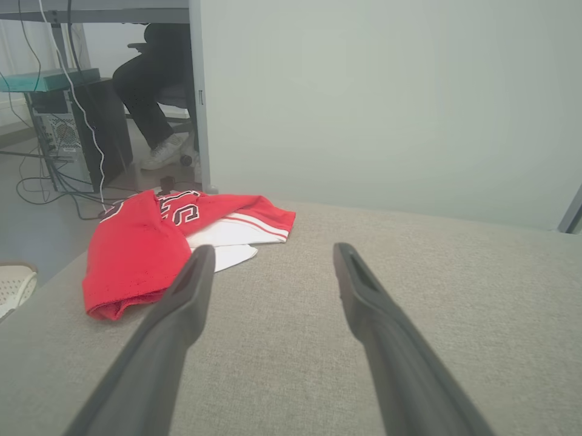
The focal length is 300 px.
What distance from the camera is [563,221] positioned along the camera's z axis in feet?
2.611

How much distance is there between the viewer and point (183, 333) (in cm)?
7.2

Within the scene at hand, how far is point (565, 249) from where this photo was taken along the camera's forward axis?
435mm

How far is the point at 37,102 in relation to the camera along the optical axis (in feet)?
3.746

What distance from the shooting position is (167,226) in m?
0.349

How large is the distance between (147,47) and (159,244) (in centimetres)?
169.2

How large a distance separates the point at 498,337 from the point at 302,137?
2.089ft

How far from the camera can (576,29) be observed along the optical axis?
60.9 cm

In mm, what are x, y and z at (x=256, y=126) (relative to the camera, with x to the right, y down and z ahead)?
(-93, -242, 806)

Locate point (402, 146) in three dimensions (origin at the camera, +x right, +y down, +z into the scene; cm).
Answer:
(27.9, -18.0, 77.0)

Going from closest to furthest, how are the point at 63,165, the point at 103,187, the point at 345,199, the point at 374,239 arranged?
1. the point at 374,239
2. the point at 345,199
3. the point at 63,165
4. the point at 103,187

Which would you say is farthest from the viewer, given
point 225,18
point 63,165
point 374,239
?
point 63,165

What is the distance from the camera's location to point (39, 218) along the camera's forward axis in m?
1.195

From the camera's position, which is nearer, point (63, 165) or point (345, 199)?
point (345, 199)

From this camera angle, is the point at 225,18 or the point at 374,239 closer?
the point at 374,239

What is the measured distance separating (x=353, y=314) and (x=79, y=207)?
1550 millimetres

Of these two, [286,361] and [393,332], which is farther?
[286,361]

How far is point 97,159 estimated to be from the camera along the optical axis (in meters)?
1.370

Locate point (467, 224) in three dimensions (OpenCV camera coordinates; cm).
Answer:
(28.4, 1.2, 49.0)

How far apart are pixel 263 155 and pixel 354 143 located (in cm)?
24.6

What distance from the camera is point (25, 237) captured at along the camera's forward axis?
1.081m

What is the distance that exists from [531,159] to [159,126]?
1.717m

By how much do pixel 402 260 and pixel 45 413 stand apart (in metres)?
0.376
